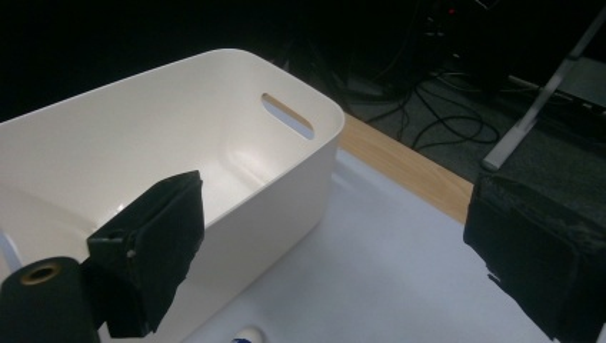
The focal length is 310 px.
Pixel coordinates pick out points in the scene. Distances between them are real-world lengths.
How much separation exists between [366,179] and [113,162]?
29.7cm

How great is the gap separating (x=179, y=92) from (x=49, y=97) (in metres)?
0.973

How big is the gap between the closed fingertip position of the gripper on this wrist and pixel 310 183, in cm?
15.0

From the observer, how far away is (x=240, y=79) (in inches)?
13.98

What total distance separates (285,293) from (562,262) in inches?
10.84

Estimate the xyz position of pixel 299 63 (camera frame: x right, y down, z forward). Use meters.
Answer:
(-0.015, -0.535, 1.551)

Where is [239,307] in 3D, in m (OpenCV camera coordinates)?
(-0.060, 0.131, 0.295)

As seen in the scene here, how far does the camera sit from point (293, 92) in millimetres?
311

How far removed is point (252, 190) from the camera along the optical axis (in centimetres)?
39.1

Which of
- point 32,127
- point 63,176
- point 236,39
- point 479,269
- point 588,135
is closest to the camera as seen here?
point 32,127

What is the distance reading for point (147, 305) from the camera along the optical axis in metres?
0.064

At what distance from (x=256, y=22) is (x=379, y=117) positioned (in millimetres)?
734

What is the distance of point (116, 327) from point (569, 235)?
0.305ft

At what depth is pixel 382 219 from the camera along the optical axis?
1.221 ft

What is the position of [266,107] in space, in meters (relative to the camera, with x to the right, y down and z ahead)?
(-0.042, -0.074, 0.365)

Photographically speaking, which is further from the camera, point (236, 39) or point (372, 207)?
point (236, 39)

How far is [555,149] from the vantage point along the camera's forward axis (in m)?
1.435

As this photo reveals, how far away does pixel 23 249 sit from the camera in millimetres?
239

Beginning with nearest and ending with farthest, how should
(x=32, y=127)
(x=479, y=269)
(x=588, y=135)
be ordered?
(x=32, y=127) → (x=479, y=269) → (x=588, y=135)

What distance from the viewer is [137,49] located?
1.106 m

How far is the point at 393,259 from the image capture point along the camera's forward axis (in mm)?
337

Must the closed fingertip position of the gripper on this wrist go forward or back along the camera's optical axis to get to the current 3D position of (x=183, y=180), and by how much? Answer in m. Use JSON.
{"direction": "back", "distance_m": 0.030}

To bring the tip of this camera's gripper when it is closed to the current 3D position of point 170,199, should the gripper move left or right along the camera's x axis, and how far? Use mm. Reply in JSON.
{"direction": "left", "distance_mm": 40}

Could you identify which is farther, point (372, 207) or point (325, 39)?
point (325, 39)

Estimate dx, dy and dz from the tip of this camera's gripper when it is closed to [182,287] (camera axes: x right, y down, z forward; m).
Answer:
(-0.090, 0.073, 0.097)

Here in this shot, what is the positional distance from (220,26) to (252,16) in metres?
0.155

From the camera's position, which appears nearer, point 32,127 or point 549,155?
point 32,127
